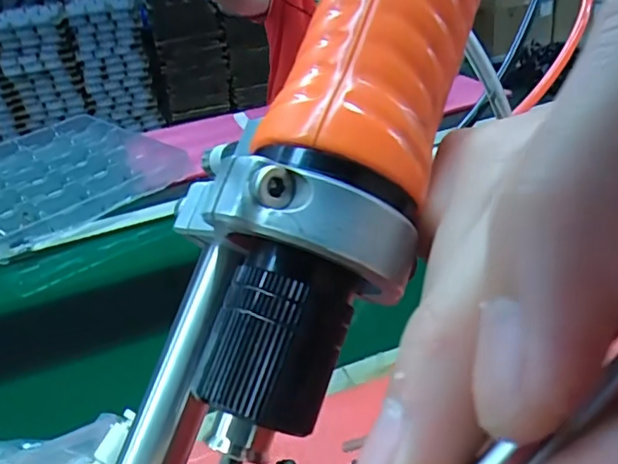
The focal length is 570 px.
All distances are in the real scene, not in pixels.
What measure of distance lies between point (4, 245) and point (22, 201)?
0.12 metres

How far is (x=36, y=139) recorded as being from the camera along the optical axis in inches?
44.47

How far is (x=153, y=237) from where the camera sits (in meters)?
0.86

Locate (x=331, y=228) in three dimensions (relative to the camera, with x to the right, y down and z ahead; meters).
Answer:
(0.003, 0.000, 0.088)

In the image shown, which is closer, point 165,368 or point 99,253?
point 165,368

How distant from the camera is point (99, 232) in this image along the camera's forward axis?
0.83 metres

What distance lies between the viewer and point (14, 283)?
2.577 ft

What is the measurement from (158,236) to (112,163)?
0.625 ft

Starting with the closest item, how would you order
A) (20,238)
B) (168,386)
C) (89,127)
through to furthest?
(168,386) < (20,238) < (89,127)

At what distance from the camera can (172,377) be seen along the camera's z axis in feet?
0.37

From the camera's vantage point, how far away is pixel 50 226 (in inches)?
32.15

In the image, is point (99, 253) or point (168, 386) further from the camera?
point (99, 253)

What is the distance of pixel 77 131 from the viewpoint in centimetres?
114.3

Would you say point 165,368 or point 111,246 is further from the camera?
point 111,246

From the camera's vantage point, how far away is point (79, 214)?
2.727ft

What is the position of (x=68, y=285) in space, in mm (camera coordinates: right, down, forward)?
(-349, 77, 827)

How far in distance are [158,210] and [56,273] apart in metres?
0.17

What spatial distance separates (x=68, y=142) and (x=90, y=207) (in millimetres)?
344

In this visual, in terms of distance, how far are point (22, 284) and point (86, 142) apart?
38.3 cm

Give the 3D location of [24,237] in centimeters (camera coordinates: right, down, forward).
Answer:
(-39.7, 0.7, 79.9)

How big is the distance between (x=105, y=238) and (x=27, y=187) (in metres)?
0.21

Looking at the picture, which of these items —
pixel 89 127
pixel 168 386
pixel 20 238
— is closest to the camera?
pixel 168 386

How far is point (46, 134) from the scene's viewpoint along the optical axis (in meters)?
1.14
